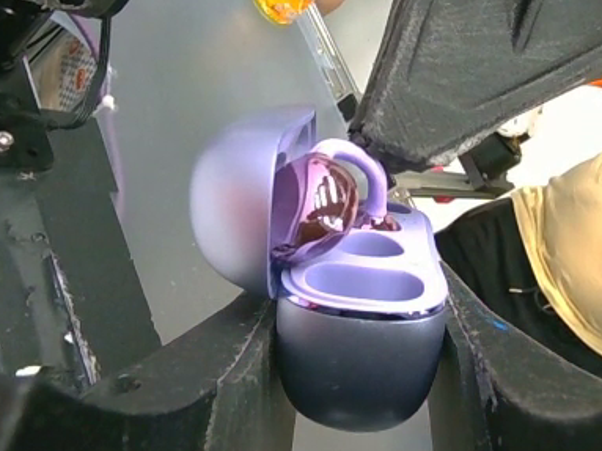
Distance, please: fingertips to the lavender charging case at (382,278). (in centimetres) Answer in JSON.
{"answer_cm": 5.2}

